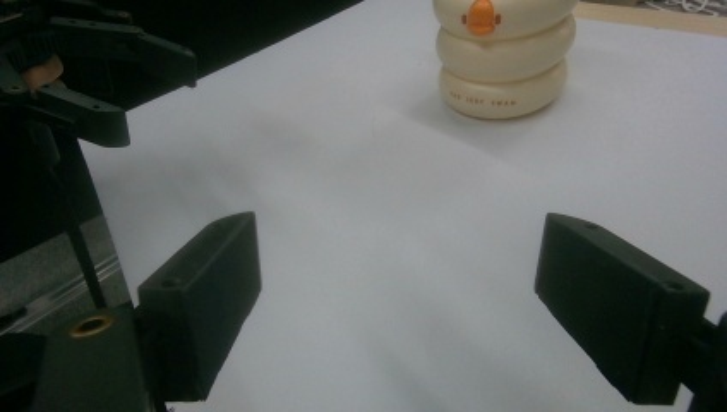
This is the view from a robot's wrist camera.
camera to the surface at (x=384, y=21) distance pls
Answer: The surface at (x=384, y=21) sits about 20.0 inches away.
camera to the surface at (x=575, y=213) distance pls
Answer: The surface at (x=575, y=213) sits about 8.8 inches away.
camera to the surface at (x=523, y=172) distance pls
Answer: The surface at (x=523, y=172) sits about 10.0 inches away.
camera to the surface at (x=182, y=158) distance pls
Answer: The surface at (x=182, y=158) sits about 14.0 inches away.
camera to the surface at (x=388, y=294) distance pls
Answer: The surface at (x=388, y=294) sits about 8.2 inches away.
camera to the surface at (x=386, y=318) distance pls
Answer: The surface at (x=386, y=318) sits about 7.8 inches away.
